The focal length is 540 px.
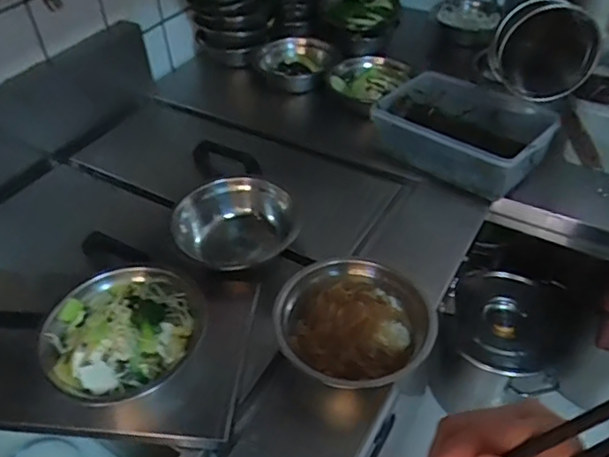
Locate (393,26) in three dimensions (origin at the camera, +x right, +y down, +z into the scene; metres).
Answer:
(0.192, -0.439, 1.177)

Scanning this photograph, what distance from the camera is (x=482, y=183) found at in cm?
93.2

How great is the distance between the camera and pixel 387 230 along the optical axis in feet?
3.658

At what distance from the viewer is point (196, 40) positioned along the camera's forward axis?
122.6 centimetres

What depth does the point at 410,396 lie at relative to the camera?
147.0 cm

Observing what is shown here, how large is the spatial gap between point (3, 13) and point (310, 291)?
2.261ft

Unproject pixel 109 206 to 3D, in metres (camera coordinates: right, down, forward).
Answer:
(-0.318, -0.035, 0.889)

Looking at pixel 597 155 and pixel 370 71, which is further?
pixel 370 71

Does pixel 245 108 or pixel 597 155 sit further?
pixel 245 108

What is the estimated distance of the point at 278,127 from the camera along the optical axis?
1164mm

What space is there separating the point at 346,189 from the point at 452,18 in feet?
1.736

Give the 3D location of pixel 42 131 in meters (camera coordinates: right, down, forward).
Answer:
(-0.498, -0.184, 1.035)

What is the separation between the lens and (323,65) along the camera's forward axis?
3.859ft

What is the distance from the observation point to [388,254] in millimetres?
1189

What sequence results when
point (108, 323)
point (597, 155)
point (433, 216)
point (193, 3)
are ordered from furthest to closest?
point (193, 3) → point (433, 216) → point (597, 155) → point (108, 323)

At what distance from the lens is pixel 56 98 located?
1.034 meters

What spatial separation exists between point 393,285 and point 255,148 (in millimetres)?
425

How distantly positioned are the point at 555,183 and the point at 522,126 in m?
0.136

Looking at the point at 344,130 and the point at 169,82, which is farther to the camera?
the point at 169,82

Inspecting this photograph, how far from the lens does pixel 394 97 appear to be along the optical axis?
103.7 centimetres

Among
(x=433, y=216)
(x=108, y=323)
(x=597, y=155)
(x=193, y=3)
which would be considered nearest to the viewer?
(x=108, y=323)

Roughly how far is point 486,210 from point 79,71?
806 mm

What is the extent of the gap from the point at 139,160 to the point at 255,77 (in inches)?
12.62
